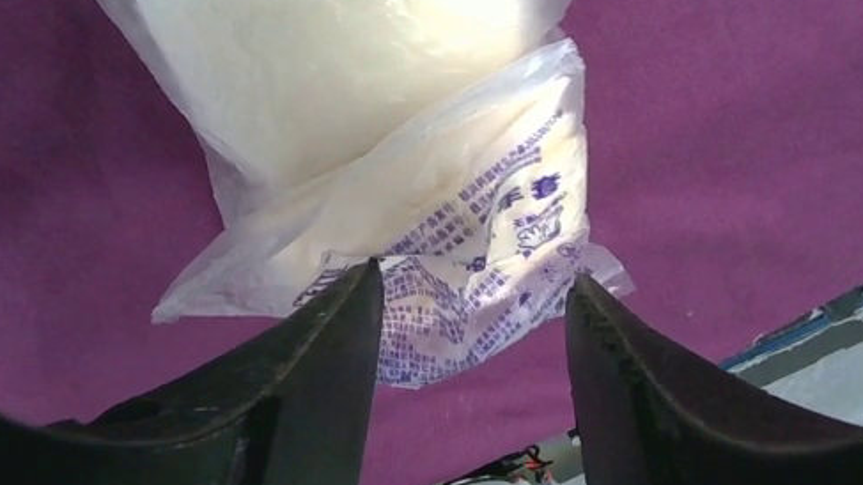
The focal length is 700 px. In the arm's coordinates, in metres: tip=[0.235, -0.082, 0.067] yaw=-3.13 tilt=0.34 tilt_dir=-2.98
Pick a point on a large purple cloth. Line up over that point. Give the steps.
Large purple cloth: at (812, 22)
Going straight down, the gripper lands at: (454, 240)
Gap right in the picture ≈ 0.119 m
Gap up in the picture ≈ 0.011 m
Picture right, in the arm's axes = (cos(yaw), sin(yaw)) = (cos(-3.13), sin(-3.13)) = (-1.000, -0.012)
Picture up, in the arm's axes = (-sin(yaw), cos(yaw)) = (0.012, -1.000)
Move = gap right × picture right + gap up × picture up = 0.119 × (-1.000, -0.012) + 0.011 × (0.012, -1.000) = (-0.119, -0.012) m
New position = tip + move = (0.235, -0.082) + (-0.119, -0.012) = (0.116, -0.094) m
Length of the move = √((-0.119)² + (-0.012)²) = 0.120 m
Lined up to begin with (within 0.02 m)? 0.120 ≥ 0.02, so no
